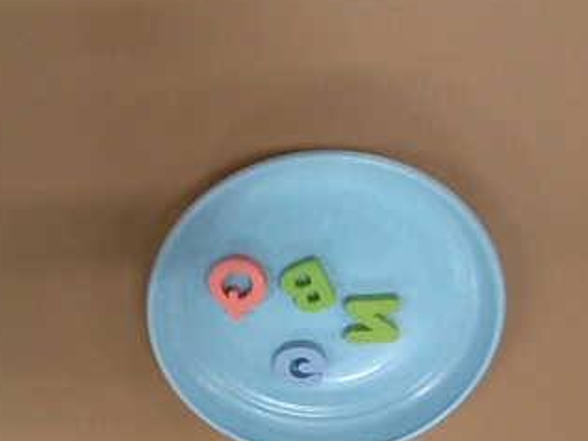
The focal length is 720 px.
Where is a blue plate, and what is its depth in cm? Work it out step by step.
Position in the image: (325, 304)
Edges: (149, 304), (503, 304)
Size in the image = 503 − 149 = 354 px
Physical size ≈ 19.6 cm
Depth = focal length × physical size ÷ size in the image = 720 × 19.6 ÷ 354 = 39.9 cm
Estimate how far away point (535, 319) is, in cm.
43.0
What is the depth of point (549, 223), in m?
0.403
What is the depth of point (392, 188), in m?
0.386
